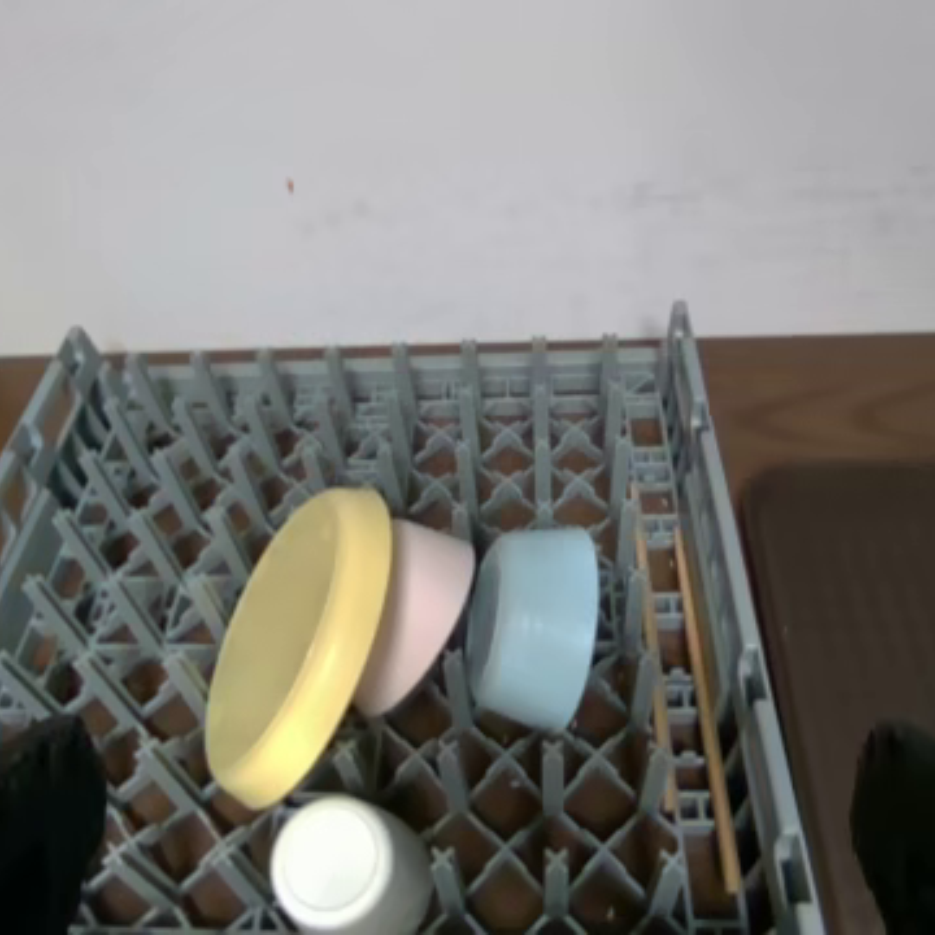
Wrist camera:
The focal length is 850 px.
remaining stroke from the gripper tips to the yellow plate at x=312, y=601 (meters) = 0.288
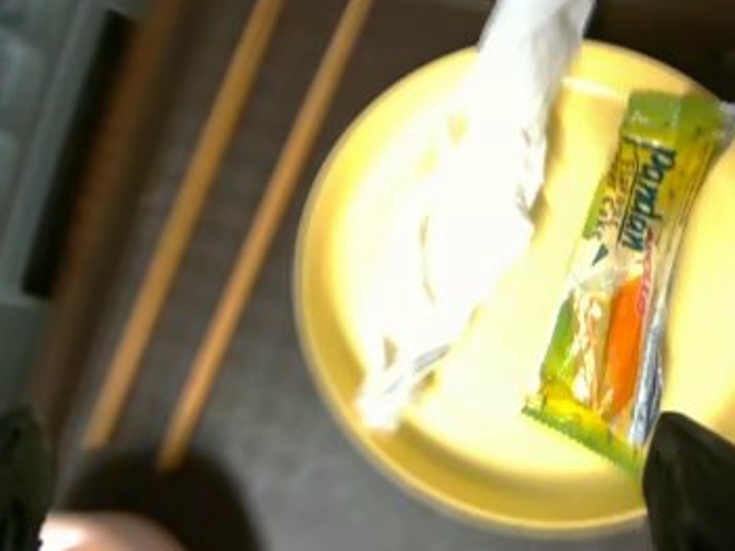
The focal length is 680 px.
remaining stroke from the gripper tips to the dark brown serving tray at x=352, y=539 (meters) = 0.129
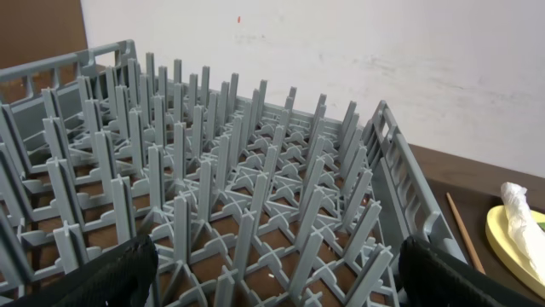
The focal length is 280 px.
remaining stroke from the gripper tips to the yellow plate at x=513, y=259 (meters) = 0.167
